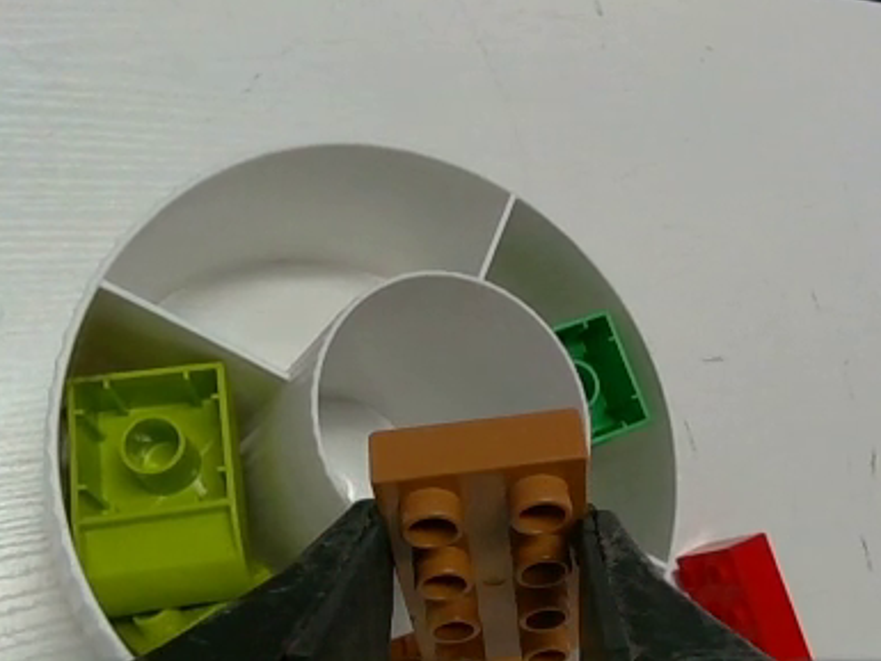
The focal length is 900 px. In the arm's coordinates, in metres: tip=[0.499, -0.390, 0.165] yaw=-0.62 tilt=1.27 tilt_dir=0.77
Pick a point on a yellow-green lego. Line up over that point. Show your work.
Yellow-green lego: pixel (159, 520)
Where the gripper would land: (488, 528)
Error right in the image: about -0.044 m
Error up in the image: about 0.008 m
Image right, in the arm's axes = (cos(yaw), sin(yaw)) = (cos(-0.62), sin(-0.62)) = (0.814, -0.581)
Image up, in the arm's axes = (-sin(yaw), cos(yaw)) = (0.581, 0.814)
Move = error right * image right + error up * image up = -0.044 * (0.814, -0.581) + 0.008 * (0.581, 0.814) = (-0.031, 0.032) m
Target = tip + move = (0.499, -0.390) + (-0.031, 0.032) = (0.468, -0.358) m
Distance to move = sqrt((-0.031)^2 + 0.032^2) = 0.045 m
Lined up before the move (within 0.02 m)? 0.045 >= 0.02, so no
